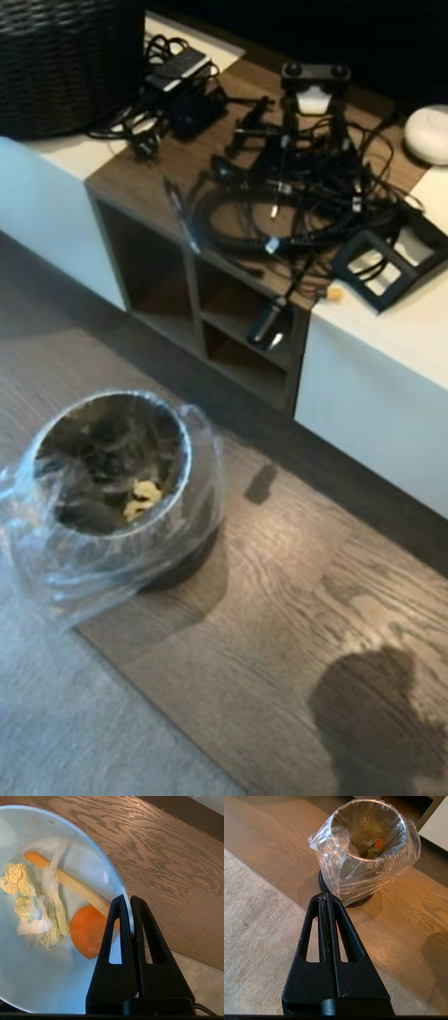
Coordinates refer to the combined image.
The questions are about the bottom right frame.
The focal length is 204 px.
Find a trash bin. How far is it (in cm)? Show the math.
Position in the image: (366, 876)
Edge pixels: (322, 876), (403, 816)
Span in the image = √((403 - 322)² + (876 - 816)²) = 101 px
Physical span ≈ 26.9 cm
Depth = focal length × physical span / span in the image = 204 × 26.9 / 101 = 54.3 cm
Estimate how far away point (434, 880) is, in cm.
82.2
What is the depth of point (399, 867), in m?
0.51
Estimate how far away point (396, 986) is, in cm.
69.8
